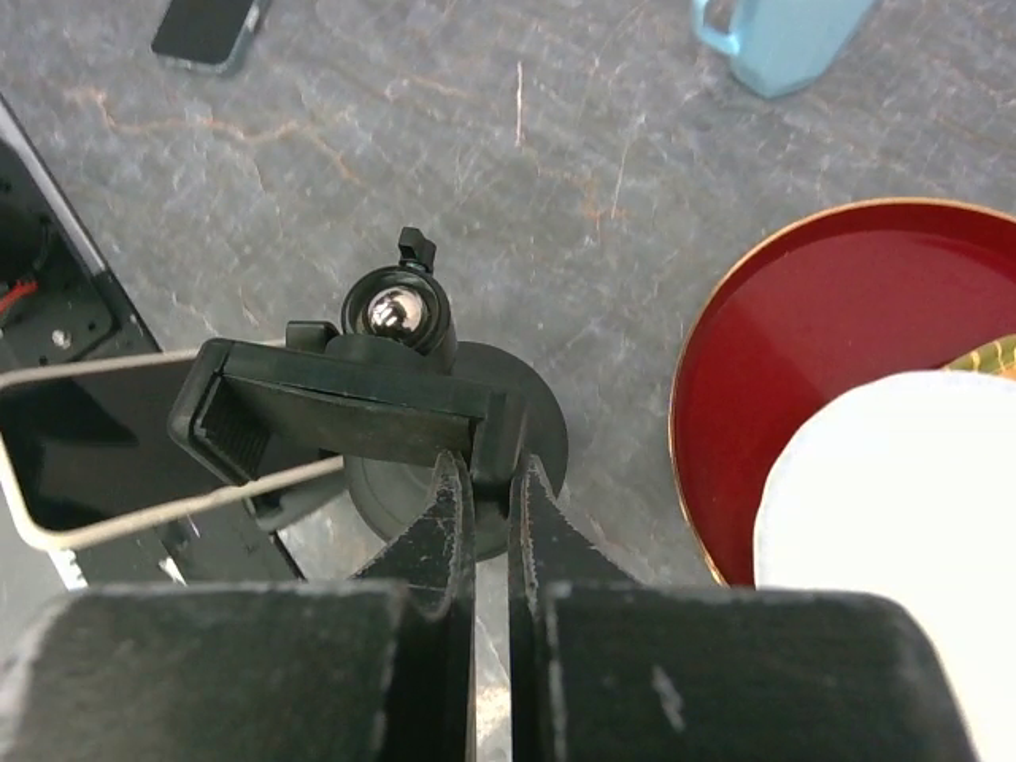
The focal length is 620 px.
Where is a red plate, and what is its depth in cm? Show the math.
Location: (873, 289)
Opposite edges: (678, 486), (972, 206)
Apparent size = √((972 - 678)² + (486 - 206)²) = 406 px
Physical size ≈ 25.6 cm
Distance from the camera = focal length × physical size / apparent size = 620 × 25.6 / 406 = 39.1 cm
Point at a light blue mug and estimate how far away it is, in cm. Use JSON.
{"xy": [781, 43], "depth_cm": 38.1}
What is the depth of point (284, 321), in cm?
43.0
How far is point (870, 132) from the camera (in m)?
0.428
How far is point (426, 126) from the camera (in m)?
0.456
